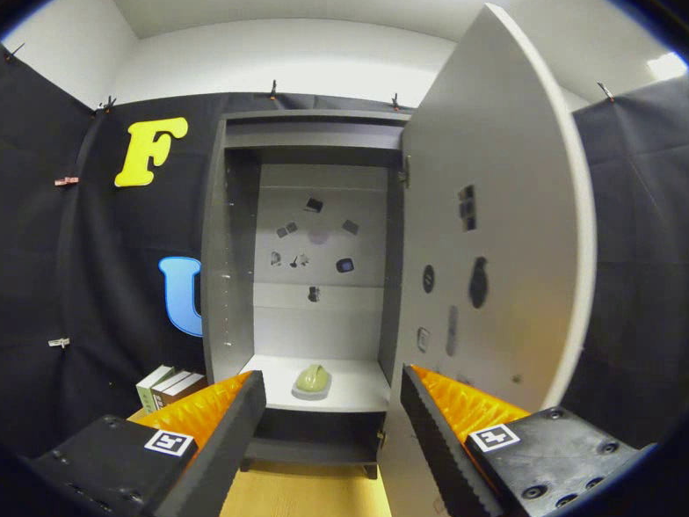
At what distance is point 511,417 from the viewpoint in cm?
8.4

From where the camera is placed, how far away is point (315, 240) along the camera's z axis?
751 mm

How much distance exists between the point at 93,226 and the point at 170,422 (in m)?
1.106

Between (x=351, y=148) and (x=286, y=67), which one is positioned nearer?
(x=351, y=148)

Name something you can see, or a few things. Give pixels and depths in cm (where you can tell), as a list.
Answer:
- square black-and-white marker tag (170,442): 6.3 cm
- wooden tabletop (300,513)
- cabinet (305,276): 74.9 cm

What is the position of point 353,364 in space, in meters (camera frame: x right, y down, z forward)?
(0.026, 0.314, 0.699)

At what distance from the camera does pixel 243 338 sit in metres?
0.630

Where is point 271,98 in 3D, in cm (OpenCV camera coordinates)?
(-26.2, -67.0, 87.3)

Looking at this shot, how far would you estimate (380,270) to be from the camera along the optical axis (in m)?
0.760

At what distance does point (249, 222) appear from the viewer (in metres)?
0.669

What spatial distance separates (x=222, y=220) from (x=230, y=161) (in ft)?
0.444

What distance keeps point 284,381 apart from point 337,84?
3.745ft

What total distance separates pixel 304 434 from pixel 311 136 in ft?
2.559

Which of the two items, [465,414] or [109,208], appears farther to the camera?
[109,208]

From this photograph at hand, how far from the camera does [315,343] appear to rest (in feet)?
2.440

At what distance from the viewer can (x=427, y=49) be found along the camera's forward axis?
993 mm

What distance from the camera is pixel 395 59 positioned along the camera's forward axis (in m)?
0.965
